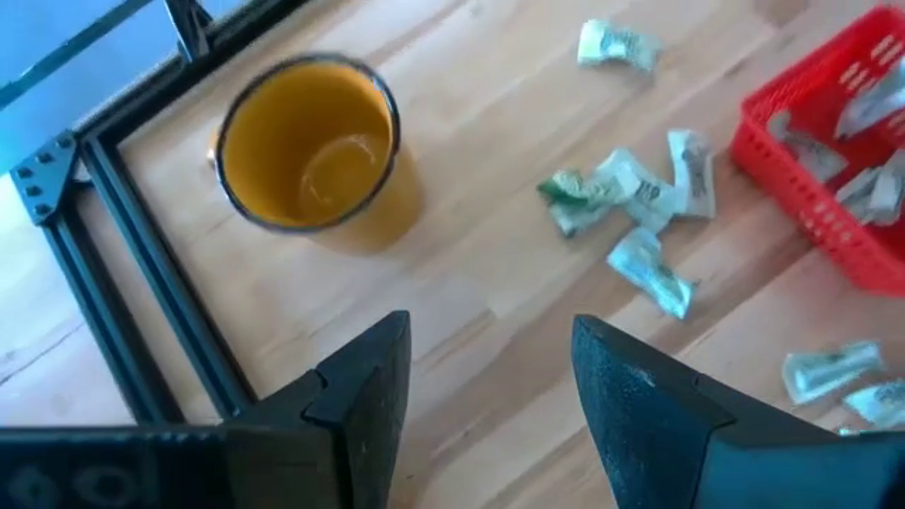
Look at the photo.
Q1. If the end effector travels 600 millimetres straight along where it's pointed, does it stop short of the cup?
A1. No.

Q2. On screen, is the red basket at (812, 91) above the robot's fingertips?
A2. Yes.

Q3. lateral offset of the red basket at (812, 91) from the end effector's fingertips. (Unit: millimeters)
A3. I need to move sideways to line up with the red basket, and the move is 232 millimetres right.

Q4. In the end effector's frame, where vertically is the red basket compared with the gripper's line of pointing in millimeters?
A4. The up/down move of the end effector in its own frame that lines it up with the red basket is 57 millimetres up.

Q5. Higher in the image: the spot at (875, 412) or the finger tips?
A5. In the image, the finger tips appear higher than the spot at (875, 412).

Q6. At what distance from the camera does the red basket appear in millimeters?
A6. The photo places the red basket at a depth of 309 millimetres.

